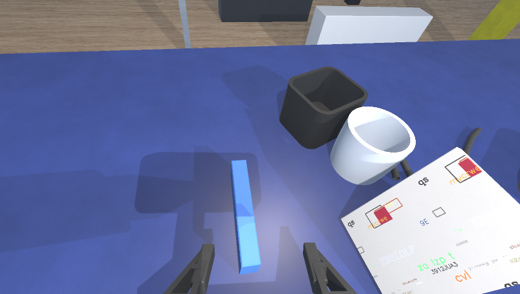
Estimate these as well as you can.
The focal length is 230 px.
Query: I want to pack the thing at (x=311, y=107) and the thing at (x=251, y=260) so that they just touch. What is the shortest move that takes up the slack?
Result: 75 mm
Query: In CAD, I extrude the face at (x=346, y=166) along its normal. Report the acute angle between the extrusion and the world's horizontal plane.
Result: 4 deg
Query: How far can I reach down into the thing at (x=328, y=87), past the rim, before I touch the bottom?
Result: 49 mm
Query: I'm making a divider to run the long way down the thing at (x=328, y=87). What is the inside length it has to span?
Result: 64 mm
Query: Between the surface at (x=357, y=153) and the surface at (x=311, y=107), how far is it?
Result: 59 mm
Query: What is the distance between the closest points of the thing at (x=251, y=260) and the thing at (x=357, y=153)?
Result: 91 mm
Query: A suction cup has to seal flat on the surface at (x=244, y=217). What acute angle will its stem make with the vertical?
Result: 0 deg
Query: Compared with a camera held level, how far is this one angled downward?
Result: 51 deg
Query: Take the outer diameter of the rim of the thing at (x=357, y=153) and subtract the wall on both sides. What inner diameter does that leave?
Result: 52 mm
